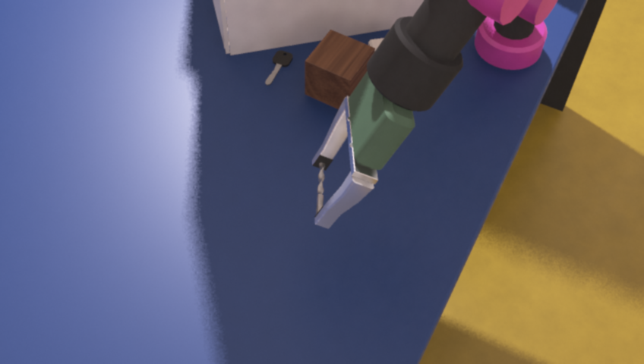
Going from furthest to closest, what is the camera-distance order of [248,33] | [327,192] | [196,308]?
1. [248,33]
2. [327,192]
3. [196,308]

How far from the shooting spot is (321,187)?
73.9 cm

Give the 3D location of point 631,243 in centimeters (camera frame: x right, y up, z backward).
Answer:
(60.6, -12.0, -161.6)

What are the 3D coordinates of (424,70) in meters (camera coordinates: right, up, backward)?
(0.076, 0.082, -0.611)

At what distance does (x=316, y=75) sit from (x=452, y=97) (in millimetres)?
156

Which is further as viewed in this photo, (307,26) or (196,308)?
(307,26)

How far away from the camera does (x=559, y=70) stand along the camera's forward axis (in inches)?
67.91

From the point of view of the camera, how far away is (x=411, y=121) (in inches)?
24.92

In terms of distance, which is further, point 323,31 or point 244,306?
point 323,31

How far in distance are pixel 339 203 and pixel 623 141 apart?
125.8cm

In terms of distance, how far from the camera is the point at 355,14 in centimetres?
94.4

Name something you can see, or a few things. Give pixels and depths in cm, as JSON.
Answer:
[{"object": "cube", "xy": [336, 68], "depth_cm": 86.4}, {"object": "key", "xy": [279, 64], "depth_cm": 93.7}]

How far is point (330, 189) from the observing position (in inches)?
33.15

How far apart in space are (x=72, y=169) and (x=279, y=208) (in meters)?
0.220

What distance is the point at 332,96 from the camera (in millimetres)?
892

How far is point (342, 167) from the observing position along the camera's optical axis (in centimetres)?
85.9

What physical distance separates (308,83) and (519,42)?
0.241 m

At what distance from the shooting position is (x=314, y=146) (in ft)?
2.866
